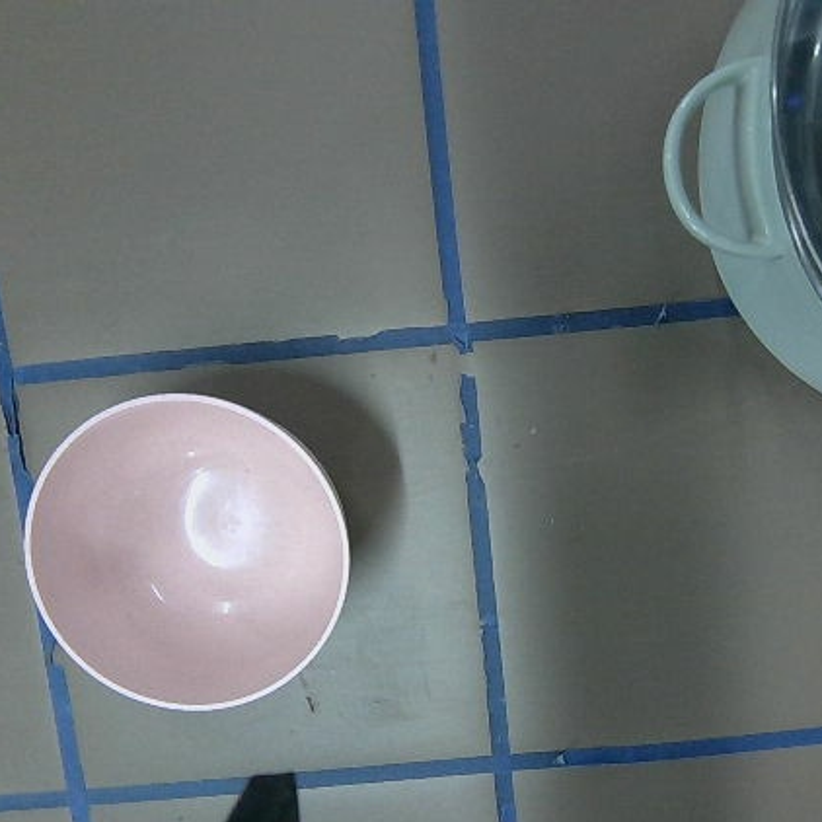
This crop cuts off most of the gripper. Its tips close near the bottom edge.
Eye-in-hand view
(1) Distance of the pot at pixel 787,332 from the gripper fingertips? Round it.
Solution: Approximately 26 cm
